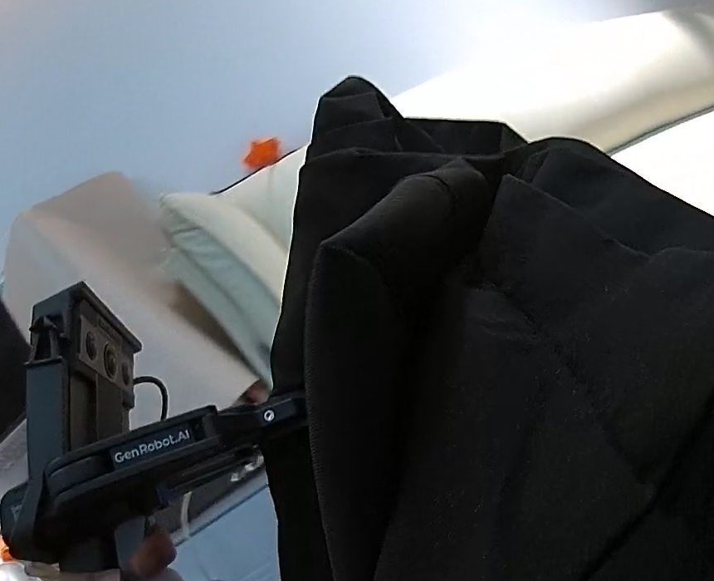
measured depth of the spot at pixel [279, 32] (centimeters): 95
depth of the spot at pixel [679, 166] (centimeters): 87
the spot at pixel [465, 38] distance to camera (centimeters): 98
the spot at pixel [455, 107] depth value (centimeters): 88
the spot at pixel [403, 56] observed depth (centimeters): 97
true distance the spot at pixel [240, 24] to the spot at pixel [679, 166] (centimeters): 91
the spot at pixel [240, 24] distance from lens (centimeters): 94
